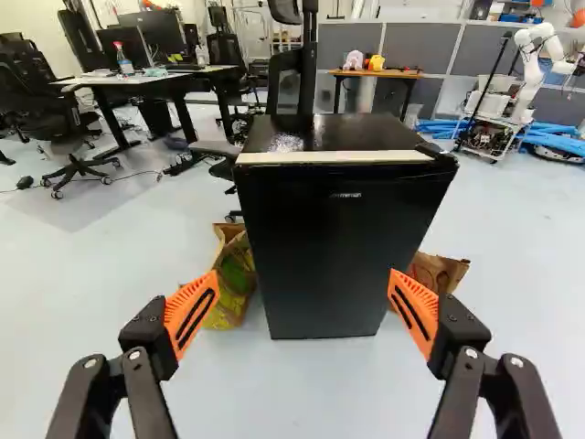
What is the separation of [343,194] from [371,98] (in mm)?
3291

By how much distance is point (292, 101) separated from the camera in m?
0.91

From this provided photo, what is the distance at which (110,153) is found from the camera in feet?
8.40

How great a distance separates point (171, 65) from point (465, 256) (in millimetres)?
2629

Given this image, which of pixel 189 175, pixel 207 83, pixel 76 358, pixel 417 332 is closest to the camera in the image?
pixel 417 332

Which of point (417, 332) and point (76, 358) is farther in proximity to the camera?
point (76, 358)

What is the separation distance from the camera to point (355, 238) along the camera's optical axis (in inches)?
22.04

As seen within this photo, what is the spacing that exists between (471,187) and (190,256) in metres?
2.29

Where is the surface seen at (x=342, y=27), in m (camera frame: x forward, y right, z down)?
(2.642, 0.499, -2.481)

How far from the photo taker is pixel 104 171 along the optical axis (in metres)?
2.21

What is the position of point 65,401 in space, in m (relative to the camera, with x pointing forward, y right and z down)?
(0.082, -0.095, 0.070)

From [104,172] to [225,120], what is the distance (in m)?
1.34

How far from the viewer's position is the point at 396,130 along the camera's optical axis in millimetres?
607

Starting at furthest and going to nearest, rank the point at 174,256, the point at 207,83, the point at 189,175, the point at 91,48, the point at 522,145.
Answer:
the point at 91,48, the point at 522,145, the point at 189,175, the point at 207,83, the point at 174,256

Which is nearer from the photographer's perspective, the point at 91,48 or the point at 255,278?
the point at 255,278

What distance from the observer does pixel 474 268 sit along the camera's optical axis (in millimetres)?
1229

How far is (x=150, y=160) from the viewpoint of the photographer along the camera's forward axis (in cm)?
238.3

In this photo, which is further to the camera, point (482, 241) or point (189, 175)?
point (189, 175)

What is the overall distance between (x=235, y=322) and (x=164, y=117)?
323.5 cm

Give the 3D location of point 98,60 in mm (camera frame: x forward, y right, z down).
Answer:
(3550, -3460, -2865)

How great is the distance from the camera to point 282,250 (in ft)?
1.92

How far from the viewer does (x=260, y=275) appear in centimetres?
65.7

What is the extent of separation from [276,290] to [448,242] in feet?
4.03
